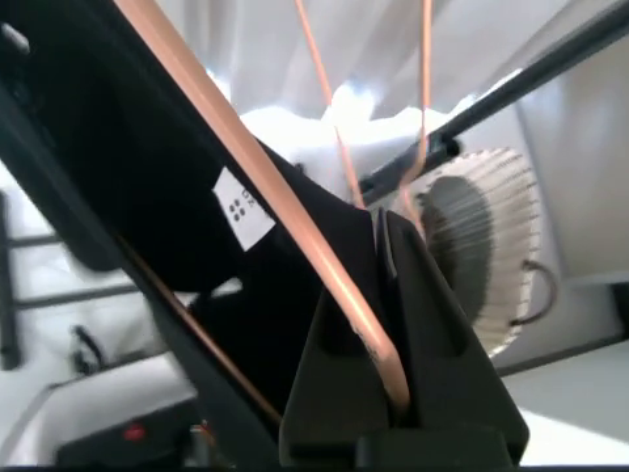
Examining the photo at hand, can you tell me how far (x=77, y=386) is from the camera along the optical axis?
2.792ft

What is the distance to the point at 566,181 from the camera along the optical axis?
134.0cm

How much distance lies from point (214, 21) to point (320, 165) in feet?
1.566

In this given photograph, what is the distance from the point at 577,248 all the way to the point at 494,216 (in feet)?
1.854

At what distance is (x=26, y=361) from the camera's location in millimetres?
985

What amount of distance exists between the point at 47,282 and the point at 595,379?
138.3 cm

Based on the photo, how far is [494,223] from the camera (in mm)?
994

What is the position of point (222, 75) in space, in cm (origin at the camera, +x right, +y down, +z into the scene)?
(-21.6, -38.2, 102.6)

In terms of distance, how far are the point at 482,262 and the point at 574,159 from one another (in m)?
0.584

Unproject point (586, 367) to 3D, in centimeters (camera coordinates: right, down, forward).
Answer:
(77.7, 37.6, 116.3)

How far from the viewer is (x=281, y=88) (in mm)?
1104

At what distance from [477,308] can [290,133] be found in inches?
26.53

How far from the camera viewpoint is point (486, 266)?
3.325 feet

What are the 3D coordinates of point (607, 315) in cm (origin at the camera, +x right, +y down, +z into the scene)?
(102.8, 27.8, 142.4)

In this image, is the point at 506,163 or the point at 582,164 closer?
the point at 506,163

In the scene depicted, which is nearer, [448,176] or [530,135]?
[448,176]

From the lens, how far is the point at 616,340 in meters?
1.373

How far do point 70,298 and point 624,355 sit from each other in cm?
151.4

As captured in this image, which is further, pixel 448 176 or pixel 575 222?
pixel 575 222

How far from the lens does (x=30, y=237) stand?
1.022 metres

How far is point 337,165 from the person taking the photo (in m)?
1.229
